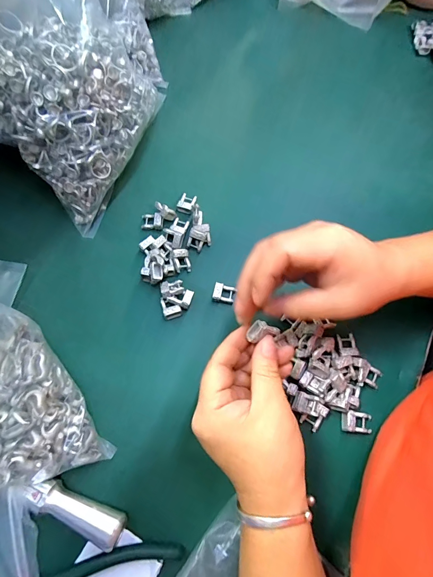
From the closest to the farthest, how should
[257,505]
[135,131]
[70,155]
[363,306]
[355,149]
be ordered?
[257,505]
[363,306]
[70,155]
[135,131]
[355,149]

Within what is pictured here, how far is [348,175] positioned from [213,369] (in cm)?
29.1

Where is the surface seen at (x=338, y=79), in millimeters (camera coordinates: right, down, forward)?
(165, -282, 450)

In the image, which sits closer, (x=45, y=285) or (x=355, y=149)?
(x=45, y=285)

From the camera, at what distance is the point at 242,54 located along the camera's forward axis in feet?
1.48

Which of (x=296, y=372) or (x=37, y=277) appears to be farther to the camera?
(x=37, y=277)

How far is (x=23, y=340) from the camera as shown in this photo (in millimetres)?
239

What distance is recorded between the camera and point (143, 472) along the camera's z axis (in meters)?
0.27

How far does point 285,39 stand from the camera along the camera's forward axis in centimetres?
47.0

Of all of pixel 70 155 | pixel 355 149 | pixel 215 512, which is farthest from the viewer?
pixel 355 149

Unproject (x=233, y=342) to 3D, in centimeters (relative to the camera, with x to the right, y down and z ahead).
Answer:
(1.2, 4.0, 24.6)

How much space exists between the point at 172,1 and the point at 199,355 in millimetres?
490

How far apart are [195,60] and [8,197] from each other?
0.983ft

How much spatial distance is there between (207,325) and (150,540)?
0.565 feet

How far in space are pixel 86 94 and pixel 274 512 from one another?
34.6 centimetres

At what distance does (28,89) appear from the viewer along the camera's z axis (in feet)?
0.90

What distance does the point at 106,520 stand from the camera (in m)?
0.24

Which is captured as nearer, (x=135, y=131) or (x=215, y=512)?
(x=215, y=512)

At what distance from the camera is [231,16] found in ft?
1.58

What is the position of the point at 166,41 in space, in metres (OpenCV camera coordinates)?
(-0.069, -0.341, 0.459)

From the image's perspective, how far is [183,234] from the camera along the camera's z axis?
332mm

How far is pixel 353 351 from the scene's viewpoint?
298 millimetres

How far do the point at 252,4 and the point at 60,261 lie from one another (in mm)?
482
